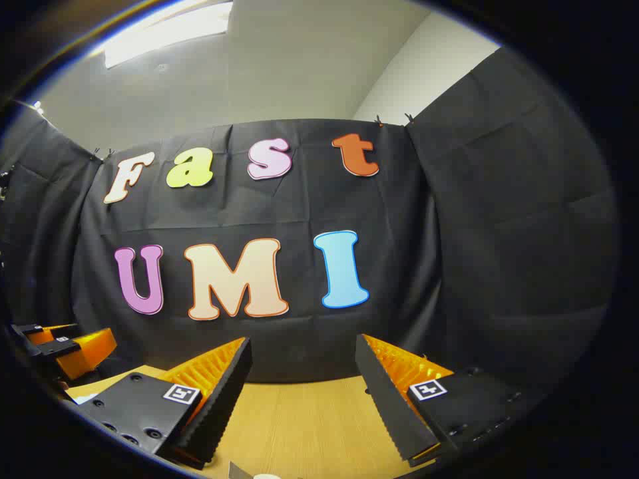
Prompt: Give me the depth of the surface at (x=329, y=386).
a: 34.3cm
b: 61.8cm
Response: b: 61.8cm

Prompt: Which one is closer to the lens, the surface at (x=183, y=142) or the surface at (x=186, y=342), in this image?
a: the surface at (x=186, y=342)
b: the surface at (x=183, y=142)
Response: a: the surface at (x=186, y=342)

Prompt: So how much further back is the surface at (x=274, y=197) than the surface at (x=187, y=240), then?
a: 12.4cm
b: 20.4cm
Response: a: 12.4cm

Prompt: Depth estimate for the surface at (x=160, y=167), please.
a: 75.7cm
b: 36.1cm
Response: a: 75.7cm

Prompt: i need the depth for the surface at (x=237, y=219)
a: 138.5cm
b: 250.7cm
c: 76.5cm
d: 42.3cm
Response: c: 76.5cm

